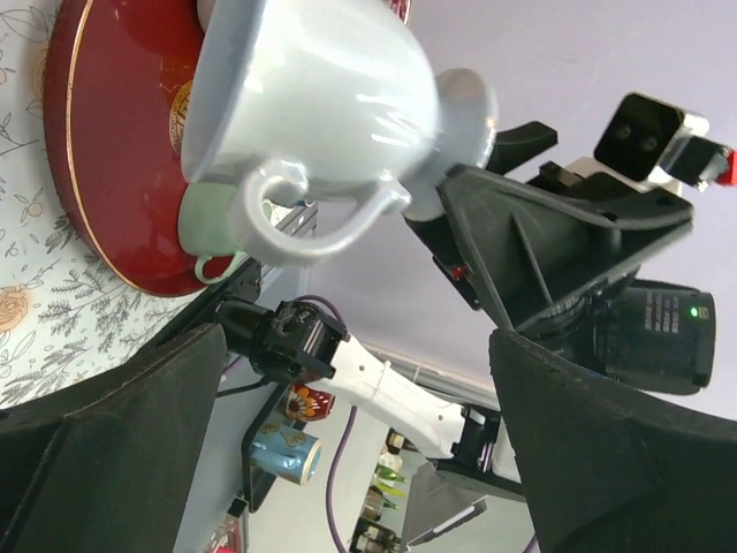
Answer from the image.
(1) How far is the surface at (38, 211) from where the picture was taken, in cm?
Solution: The camera is 27.5 centimetres from the surface at (38, 211).
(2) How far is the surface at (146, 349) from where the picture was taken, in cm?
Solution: The camera is 42.7 centimetres from the surface at (146, 349).
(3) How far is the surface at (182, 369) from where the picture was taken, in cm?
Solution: The camera is 11.4 centimetres from the surface at (182, 369).
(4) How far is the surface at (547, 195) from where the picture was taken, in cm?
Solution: The camera is 18.2 centimetres from the surface at (547, 195).
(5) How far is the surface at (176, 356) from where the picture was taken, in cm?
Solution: The camera is 11.2 centimetres from the surface at (176, 356).
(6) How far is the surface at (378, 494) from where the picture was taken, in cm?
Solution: The camera is 245.4 centimetres from the surface at (378, 494).
